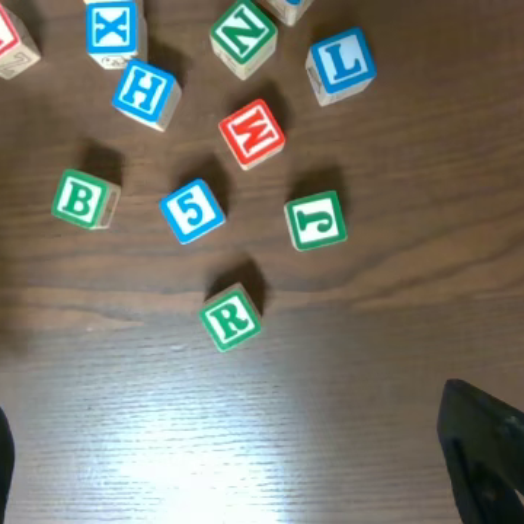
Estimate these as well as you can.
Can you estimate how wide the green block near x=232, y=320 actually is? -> 3.2cm.
